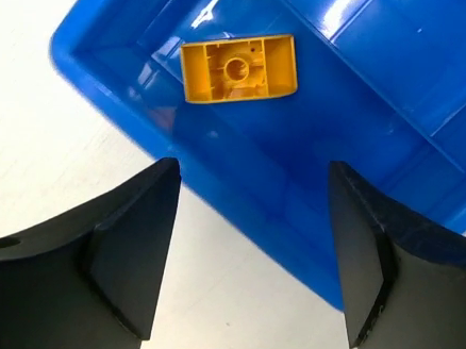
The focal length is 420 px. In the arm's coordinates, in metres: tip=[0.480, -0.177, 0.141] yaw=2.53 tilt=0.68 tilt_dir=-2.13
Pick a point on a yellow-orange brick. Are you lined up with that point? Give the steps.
Yellow-orange brick: pixel (238, 69)
Where the gripper would land, going straight down: (268, 110)
Gap right in the picture ≈ -0.014 m
Gap up in the picture ≈ 0.028 m
Picture right, in the arm's axes = (cos(yaw), sin(yaw)) = (cos(2.53), sin(2.53)) = (-0.819, 0.574)
Picture up, in the arm's axes = (-sin(yaw), cos(yaw)) = (-0.574, -0.819)
Move = gap right × picture right + gap up × picture up = -0.014 × (-0.819, 0.574) + 0.028 × (-0.574, -0.819) = (-0.005, -0.031) m
New position = tip + move = (0.480, -0.177) + (-0.005, -0.031) = (0.475, -0.208) m
Length of the move = √((-0.005)² + (-0.031)²) = 0.031 m
Lined up (within 0.02 m)? 0.031 ≥ 0.02, so no
